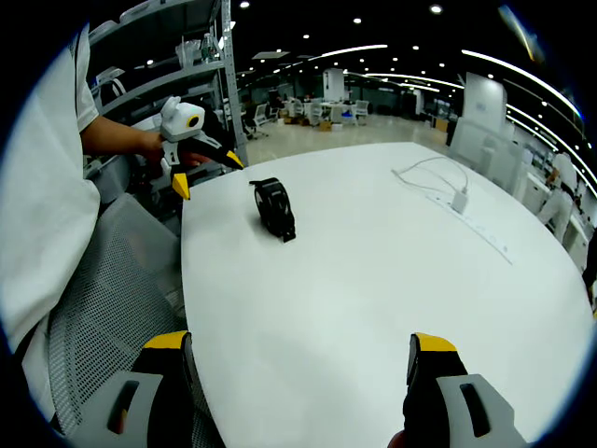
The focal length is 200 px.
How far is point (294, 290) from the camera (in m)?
0.251
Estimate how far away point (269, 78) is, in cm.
422.1
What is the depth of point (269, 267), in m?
0.287
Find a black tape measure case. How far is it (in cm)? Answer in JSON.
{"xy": [272, 201], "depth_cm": 32.0}
